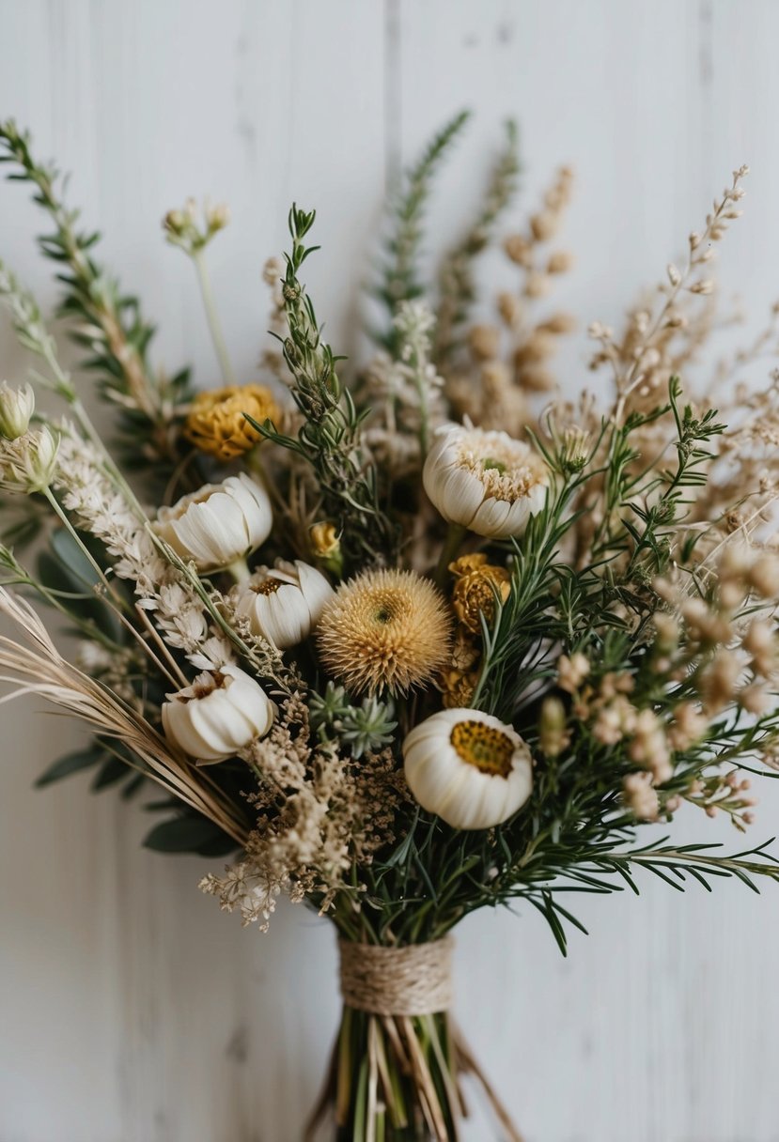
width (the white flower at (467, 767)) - 4.1 centimetres.
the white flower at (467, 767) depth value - 38.4 centimetres.
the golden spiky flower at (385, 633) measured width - 4.4 centimetres.
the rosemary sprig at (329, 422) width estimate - 3.3 centimetres.
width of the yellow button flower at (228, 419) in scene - 3.4 centimetres.
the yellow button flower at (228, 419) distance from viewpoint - 45.5 centimetres.
